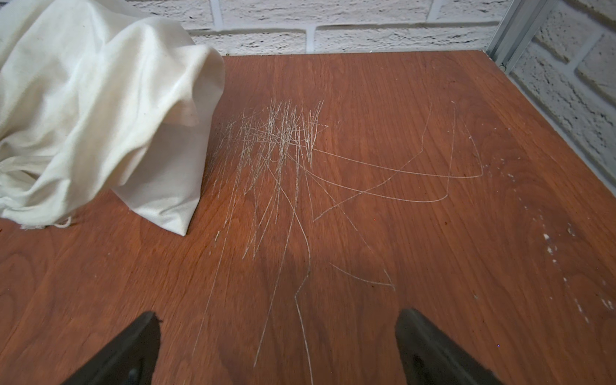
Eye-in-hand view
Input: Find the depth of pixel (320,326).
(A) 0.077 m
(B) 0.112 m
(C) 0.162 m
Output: (C) 0.162 m
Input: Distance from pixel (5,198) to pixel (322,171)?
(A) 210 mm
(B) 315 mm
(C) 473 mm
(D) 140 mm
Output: (A) 210 mm
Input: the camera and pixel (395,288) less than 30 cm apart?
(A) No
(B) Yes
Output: (B) Yes
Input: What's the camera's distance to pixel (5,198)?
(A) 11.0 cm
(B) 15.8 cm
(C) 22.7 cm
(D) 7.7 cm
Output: (A) 11.0 cm
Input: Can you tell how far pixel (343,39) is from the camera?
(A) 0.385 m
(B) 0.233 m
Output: (A) 0.385 m
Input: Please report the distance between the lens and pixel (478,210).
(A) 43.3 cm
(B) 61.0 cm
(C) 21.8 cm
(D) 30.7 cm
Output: (C) 21.8 cm
